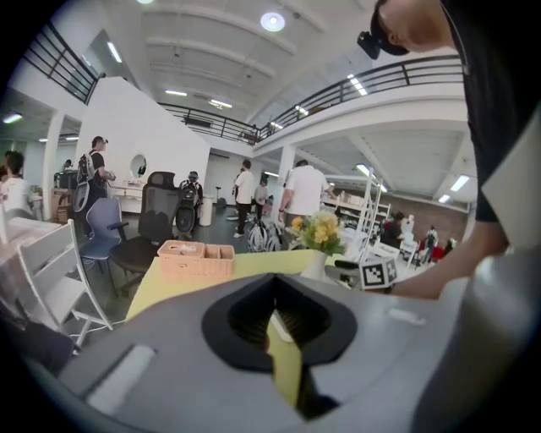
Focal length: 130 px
1. Looking at this photo, what's the depth of the flower seen at (316, 233) (m)? Leave out the unit.
0.41
2. Estimate the distance between the camera and the spot at (286, 134). Use m. Leave out the unit.
2.79
